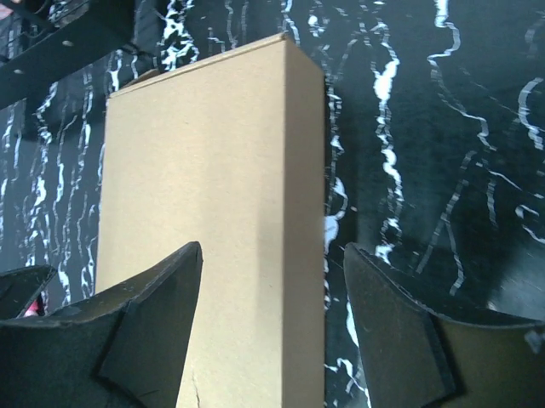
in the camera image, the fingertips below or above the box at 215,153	below
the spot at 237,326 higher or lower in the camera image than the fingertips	lower
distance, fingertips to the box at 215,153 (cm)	10
